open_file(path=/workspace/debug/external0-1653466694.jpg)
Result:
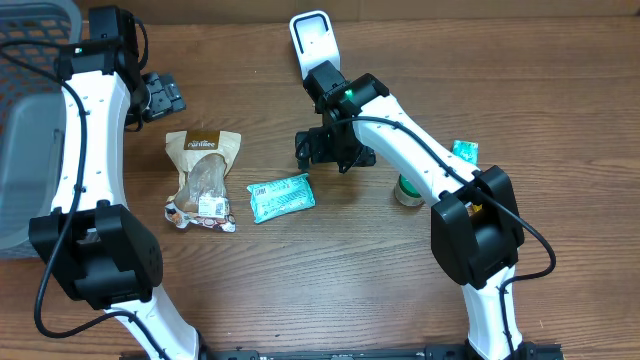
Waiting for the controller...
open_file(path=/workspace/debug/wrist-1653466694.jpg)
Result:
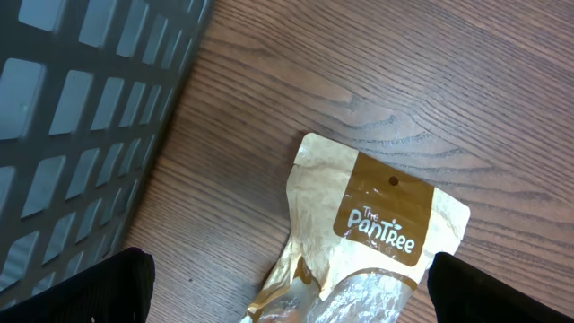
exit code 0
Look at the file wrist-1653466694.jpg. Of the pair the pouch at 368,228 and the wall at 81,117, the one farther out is the pouch.
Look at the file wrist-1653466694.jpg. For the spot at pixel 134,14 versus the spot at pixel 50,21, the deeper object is the spot at pixel 134,14.
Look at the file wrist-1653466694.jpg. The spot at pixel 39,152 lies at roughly 105 millimetres from the camera.
